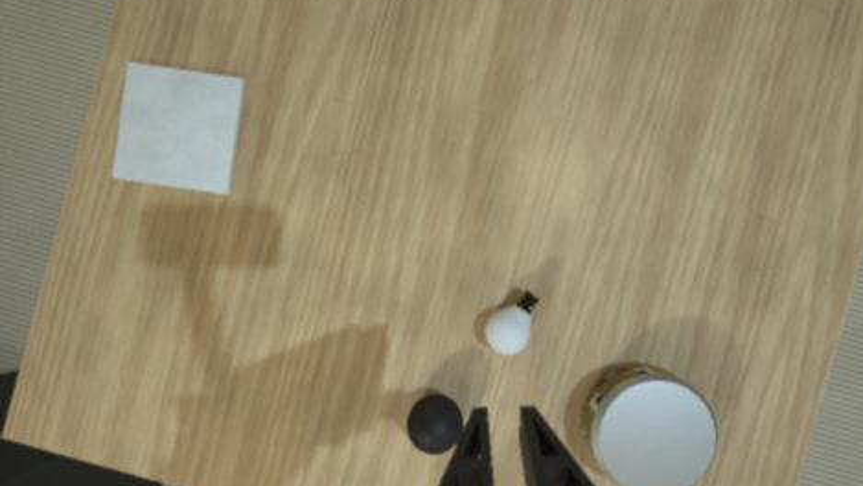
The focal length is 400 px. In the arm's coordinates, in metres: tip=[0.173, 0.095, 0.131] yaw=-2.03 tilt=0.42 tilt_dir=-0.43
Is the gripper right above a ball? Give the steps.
Ball: at (435, 424)
Going straight down, the gripper lands at: (487, 338)
Offset right in the picture ≈ -0.036 m
Offset up in the picture ≈ -0.053 m
Picture right, in the arm's axes = (cos(yaw), sin(yaw)) = (cos(-2.03), sin(-2.03)) = (-0.443, -0.896)
Picture up, in the arm's axes = (-sin(yaw), cos(yaw)) = (0.896, -0.443)
Move = offset right × picture right + offset up × picture up = -0.036 × (-0.443, -0.896) + (-0.053) × (0.896, -0.443) = (-0.032, 0.056) m
Goal = tip + move = (0.173, 0.095) + (-0.032, 0.056) = (0.141, 0.151) m
Distance to move = √((-0.032)² + 0.056²) = 0.064 m
Lined up (within 0.02 m)? 0.064 ≥ 0.02, so no
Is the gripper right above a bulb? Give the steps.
Bulb: at (512, 326)
Going straight down, the gripper lands at: (487, 338)
Offset right in the picture ≈ 0.017 m
Offset up in the picture ≈ 0.009 m
Picture right, in the arm's axes = (cos(yaw), sin(yaw)) = (cos(-2.03), sin(-2.03)) = (-0.443, -0.896)
Picture up, in the arm's axes = (-sin(yaw), cos(yaw)) = (0.896, -0.443)
Move = offset right × picture right + offset up × picture up = 0.017 × (-0.443, -0.896) + 0.009 × (0.896, -0.443) = (0.001, -0.019) m
Goal = tip + move = (0.173, 0.095) + (0.001, -0.019) = (0.174, 0.076) m
Distance to move = √(0.001² + (-0.019)²) = 0.019 m
Lined up (within 0.02 m)? 0.019 < 0.02, so yes
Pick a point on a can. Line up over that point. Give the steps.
Can: at (648, 431)
Going straight down, the gripper lands at: (487, 338)
Offset right in the picture ≈ 0.104 m
Offset up in the picture ≈ -0.062 m
Picture right, in the arm's axes = (cos(yaw), sin(yaw)) = (cos(-2.03), sin(-2.03)) = (-0.443, -0.896)
Picture up, in the arm's axes = (-sin(yaw), cos(yaw)) = (0.896, -0.443)
Move = offset right × picture right + offset up × picture up = 0.104 × (-0.443, -0.896) + (-0.062) × (0.896, -0.443) = (-0.102, -0.066) m
Goal = tip + move = (0.173, 0.095) + (-0.102, -0.066) = (0.071, 0.029) m
Distance to move = √((-0.102)² + (-0.066)²) = 0.121 m
Lined up to begin with (within 0.02 m)? 0.121 ≥ 0.02, so no
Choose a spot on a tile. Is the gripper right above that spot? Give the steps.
Tile: at (179, 127)
Going straight down, the gripper lands at: (487, 338)
Offset right in the picture ≈ -0.224 m
Offset up in the picture ≈ 0.157 m
Picture right, in the arm's axes = (cos(yaw), sin(yaw)) = (cos(-2.03), sin(-2.03)) = (-0.443, -0.896)
Picture up, in the arm's axes = (-sin(yaw), cos(yaw)) = (0.896, -0.443)
Move = offset right × picture right + offset up × picture up = -0.224 × (-0.443, -0.896) + 0.157 × (0.896, -0.443) = (0.240, 0.131) m
Goal = tip + move = (0.173, 0.095) + (0.240, 0.131) = (0.413, 0.226) m
Distance to move = √(0.240² + 0.131²) = 0.273 m
Lined up (within 0.02 m)? 0.273 ≥ 0.02, so no
